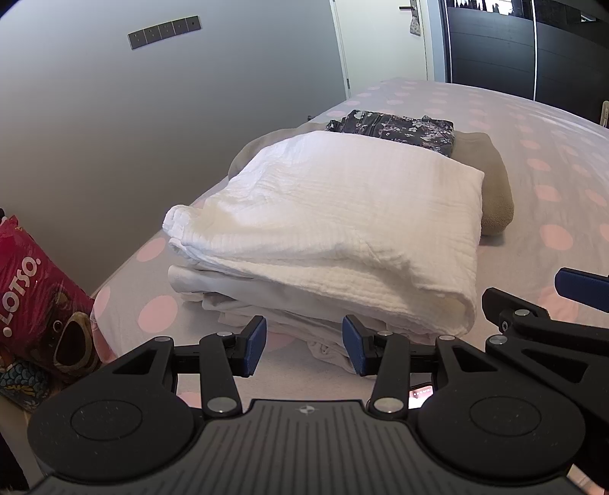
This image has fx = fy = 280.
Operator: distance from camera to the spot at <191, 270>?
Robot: ~27.0 centimetres
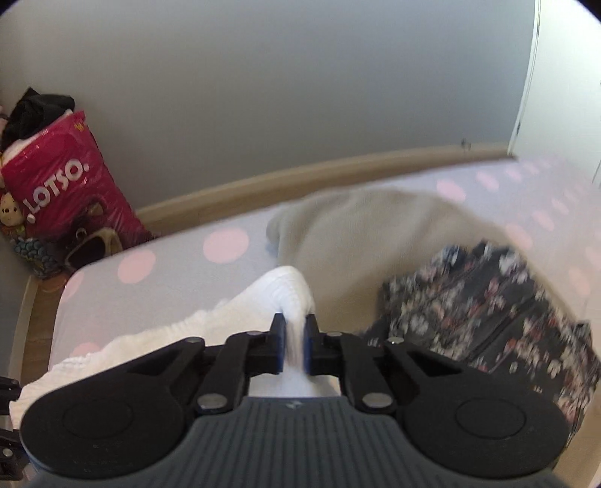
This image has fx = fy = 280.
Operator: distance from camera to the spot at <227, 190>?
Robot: ~127.1 centimetres
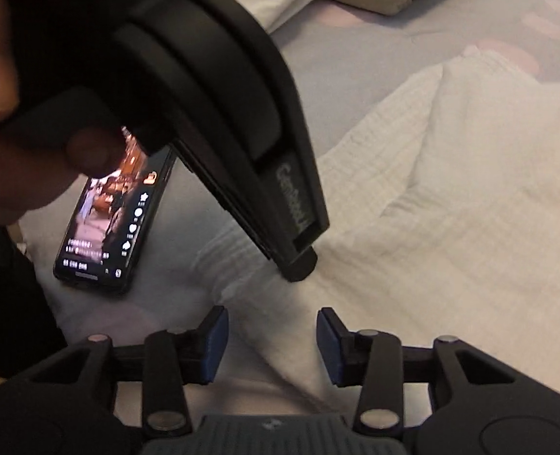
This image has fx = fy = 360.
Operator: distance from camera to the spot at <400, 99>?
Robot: ~25.0 centimetres
